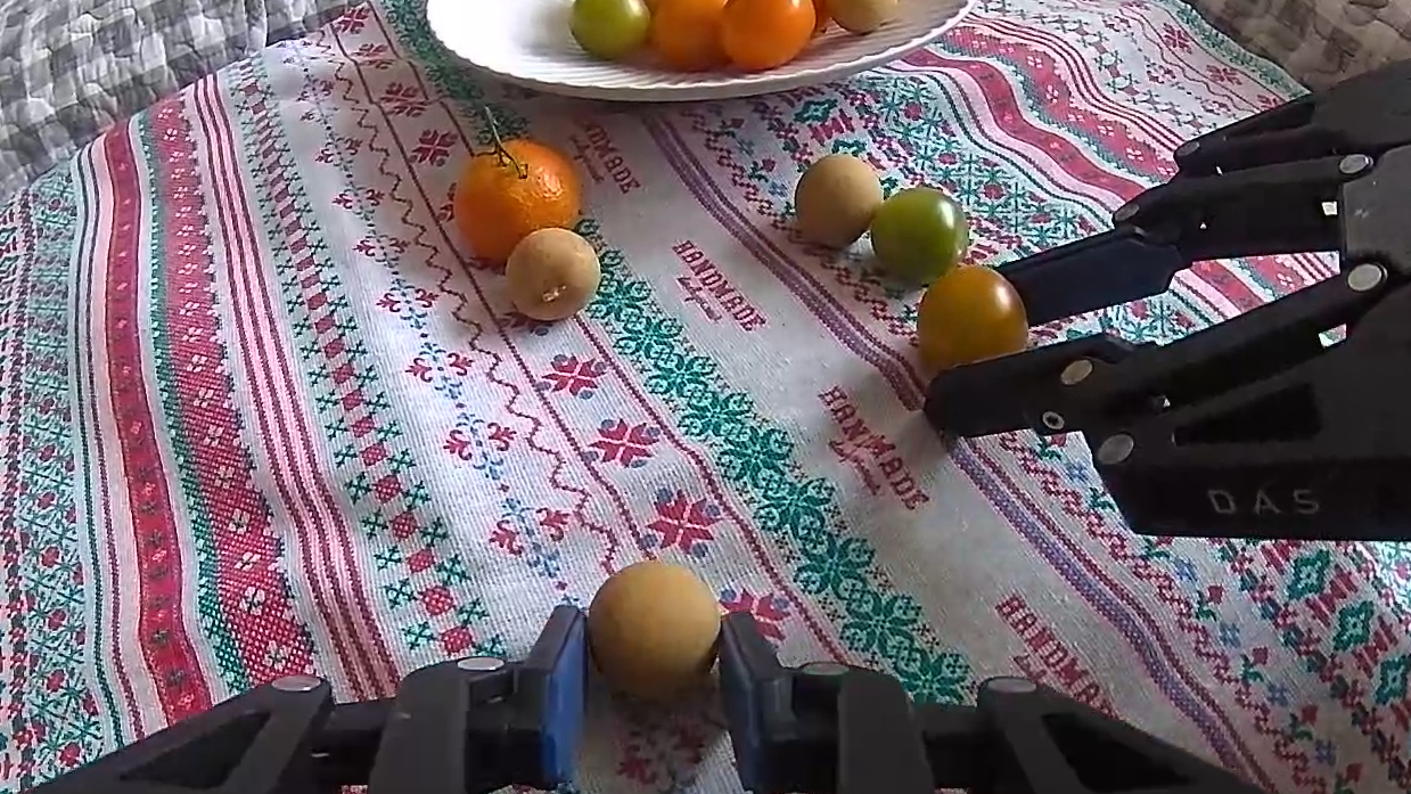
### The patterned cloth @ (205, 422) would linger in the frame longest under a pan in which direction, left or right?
left

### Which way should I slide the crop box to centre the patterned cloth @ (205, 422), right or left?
left

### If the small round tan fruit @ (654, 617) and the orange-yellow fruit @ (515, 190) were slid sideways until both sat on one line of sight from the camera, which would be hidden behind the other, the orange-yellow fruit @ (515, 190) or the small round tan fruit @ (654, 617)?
the orange-yellow fruit

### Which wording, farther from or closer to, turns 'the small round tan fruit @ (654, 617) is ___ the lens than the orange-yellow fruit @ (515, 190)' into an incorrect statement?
farther from

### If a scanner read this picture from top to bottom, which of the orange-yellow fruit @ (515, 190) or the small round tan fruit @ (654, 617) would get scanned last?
the small round tan fruit

